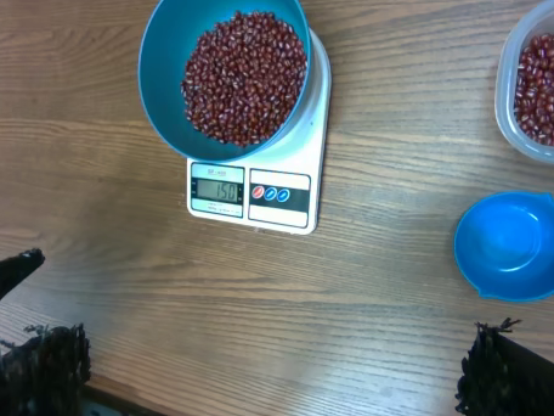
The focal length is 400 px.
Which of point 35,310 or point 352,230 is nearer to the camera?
point 352,230

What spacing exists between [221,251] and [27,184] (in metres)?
0.34

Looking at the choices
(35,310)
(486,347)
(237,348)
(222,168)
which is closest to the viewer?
(486,347)

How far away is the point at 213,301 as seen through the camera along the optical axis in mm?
466

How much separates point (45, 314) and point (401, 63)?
0.58m

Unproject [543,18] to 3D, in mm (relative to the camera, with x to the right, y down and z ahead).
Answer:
(186, -132, 268)

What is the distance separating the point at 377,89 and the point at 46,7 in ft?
1.56

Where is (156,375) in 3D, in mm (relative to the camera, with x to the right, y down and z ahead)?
(-155, 214, 506)

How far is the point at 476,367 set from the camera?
9.2 cm

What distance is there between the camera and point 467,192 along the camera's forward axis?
14.00 inches

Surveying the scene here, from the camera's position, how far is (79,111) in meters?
0.53

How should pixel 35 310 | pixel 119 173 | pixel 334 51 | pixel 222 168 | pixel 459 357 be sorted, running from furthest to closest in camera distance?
pixel 35 310
pixel 119 173
pixel 222 168
pixel 334 51
pixel 459 357

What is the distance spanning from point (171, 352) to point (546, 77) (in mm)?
482

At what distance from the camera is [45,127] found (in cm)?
55.5

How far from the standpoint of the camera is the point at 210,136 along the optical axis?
1.281 feet

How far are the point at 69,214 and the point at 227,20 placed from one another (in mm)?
347

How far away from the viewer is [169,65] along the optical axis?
385mm

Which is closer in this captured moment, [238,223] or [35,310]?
[238,223]

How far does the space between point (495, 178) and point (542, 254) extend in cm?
7.4

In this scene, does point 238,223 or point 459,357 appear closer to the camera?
point 459,357

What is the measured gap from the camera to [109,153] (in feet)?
1.68

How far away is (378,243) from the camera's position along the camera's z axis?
0.39 meters

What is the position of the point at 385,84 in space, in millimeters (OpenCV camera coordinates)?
(105, -119, 377)
